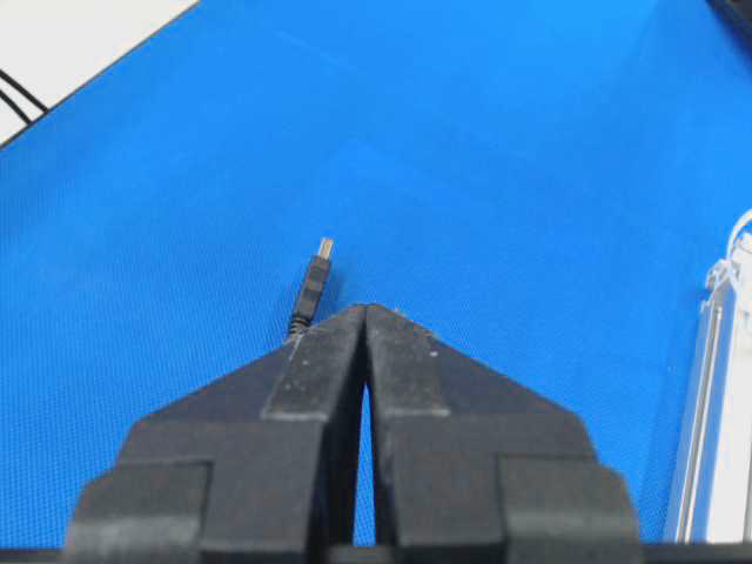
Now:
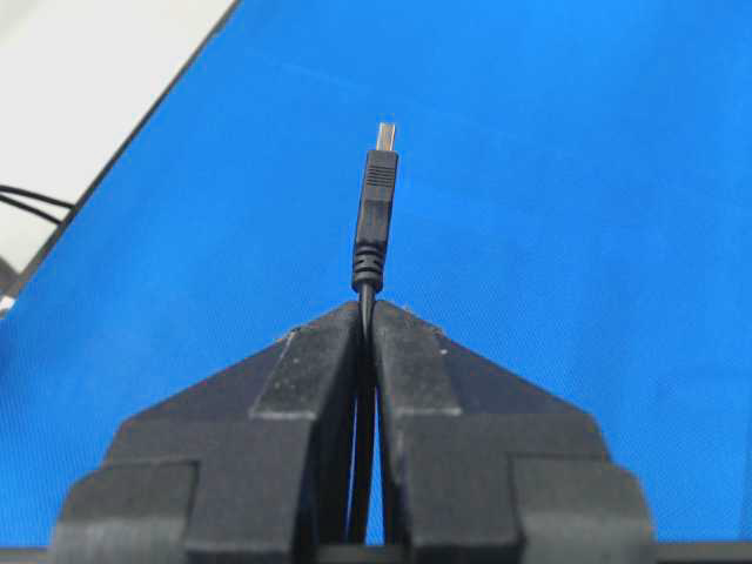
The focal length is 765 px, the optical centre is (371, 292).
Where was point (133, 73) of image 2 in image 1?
[128, 17]
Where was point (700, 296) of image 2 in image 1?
[623, 300]
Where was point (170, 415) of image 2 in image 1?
on the gripper
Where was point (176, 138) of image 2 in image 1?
[161, 74]
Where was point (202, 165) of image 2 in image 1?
[182, 102]
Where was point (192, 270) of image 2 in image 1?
[153, 189]
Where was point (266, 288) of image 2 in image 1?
[222, 218]
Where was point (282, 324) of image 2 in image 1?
[232, 252]
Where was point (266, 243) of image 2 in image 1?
[230, 180]
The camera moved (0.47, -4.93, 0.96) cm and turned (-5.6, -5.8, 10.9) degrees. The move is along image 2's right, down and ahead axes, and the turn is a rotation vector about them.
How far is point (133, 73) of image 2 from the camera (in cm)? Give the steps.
Same point in image 1: (128, 17)
Lens distortion: small
With the camera's turn undone = (128, 17) rotated by (5.6, 5.8, -10.9) degrees = (149, -16)
Parallax in y = -16 - 73 = -89 px
Pixels from centre = -16 - 292 = -308 px
Depth = (focal length · move down - pixels from centre · move ahead) / parallax = (765 · (-4.93) - (-308) · 0.96) / (-89) = (-3771.45 - (-295.68)) / (-89) = -3475.77 / (-89) = 39.1 cm
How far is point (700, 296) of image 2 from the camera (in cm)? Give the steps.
Same point in image 1: (623, 300)
Lens distortion: small
With the camera's turn undone = (623, 300) rotated by (5.6, 5.8, -10.9) degrees = (703, 167)
Parallax in y = 167 - 296 = -129 px
Pixels from centre = 167 - 292 = -125 px
Depth = (focal length · move down - pixels from centre · move ahead) / parallax = (765 · (-4.93) - (-125) · 0.96) / (-129) = (-3771.45 - (-120)) / (-129) = -3651.45 / (-129) = 28.3 cm
